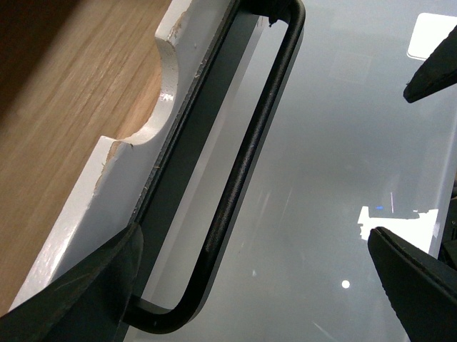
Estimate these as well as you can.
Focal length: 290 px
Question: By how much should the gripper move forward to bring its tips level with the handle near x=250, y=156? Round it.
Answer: 1 inch

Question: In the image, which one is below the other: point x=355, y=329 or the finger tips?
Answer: point x=355, y=329

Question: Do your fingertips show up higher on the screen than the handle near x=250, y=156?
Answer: no

